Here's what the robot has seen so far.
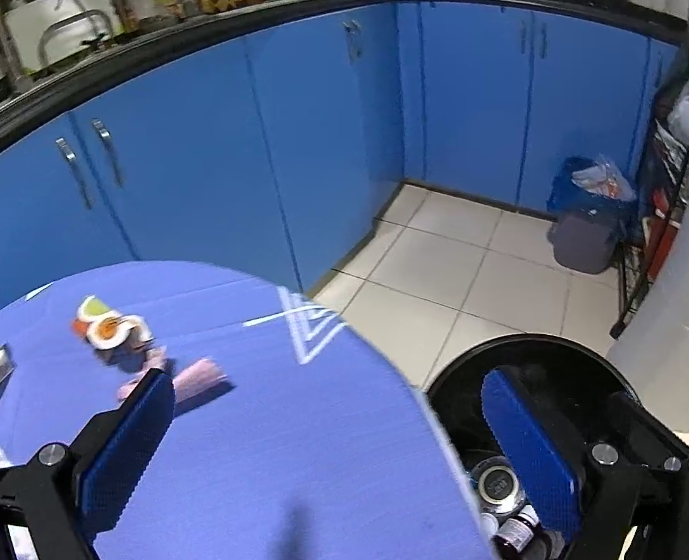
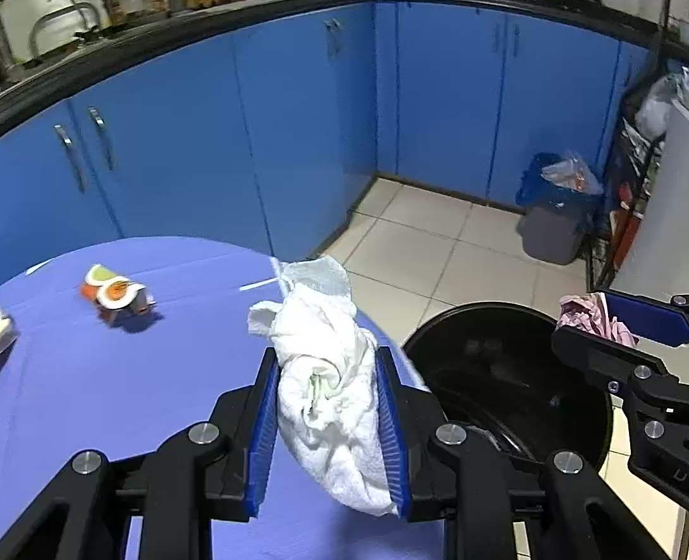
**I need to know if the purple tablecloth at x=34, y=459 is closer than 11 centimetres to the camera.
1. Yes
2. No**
2

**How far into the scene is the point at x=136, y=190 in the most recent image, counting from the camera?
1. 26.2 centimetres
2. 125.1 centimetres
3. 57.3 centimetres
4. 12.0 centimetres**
3

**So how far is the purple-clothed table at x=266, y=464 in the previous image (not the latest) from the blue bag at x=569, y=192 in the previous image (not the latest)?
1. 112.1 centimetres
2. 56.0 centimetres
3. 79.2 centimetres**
1

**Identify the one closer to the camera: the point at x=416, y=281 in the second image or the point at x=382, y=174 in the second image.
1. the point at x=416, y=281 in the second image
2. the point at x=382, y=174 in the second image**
1

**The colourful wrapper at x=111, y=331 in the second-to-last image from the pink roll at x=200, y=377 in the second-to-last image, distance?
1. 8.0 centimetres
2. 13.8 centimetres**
1

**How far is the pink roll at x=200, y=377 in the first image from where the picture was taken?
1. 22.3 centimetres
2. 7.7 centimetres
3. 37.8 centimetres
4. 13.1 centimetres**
1

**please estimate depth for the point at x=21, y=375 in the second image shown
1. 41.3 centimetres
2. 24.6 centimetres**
2

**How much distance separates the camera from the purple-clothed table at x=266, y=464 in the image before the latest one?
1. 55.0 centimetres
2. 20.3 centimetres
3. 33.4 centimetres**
2

